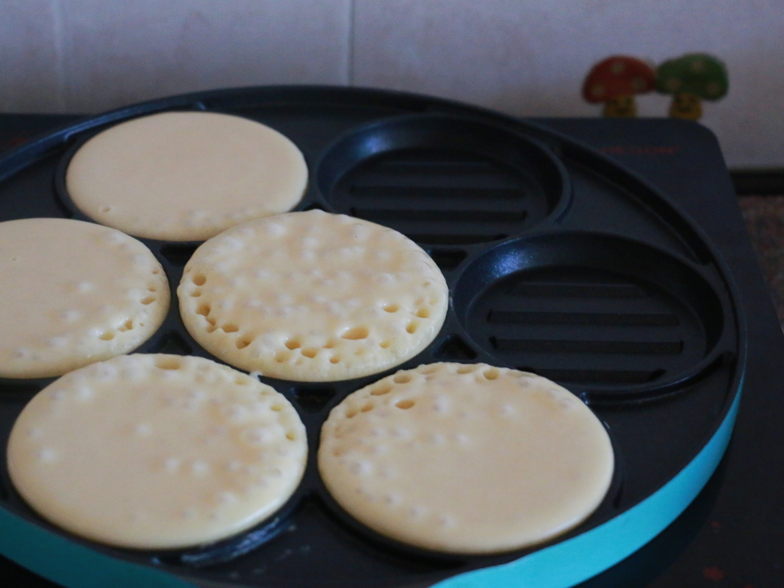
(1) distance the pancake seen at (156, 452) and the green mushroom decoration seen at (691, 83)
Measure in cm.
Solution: 30.6 cm
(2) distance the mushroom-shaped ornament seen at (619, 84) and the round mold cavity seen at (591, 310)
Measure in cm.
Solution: 16.3 cm
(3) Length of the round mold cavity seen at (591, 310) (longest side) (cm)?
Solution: 8.4 cm
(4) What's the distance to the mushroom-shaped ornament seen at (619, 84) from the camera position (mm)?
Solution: 591 mm
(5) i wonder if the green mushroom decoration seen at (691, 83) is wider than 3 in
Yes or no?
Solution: no
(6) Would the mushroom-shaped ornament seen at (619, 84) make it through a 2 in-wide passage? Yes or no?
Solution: yes
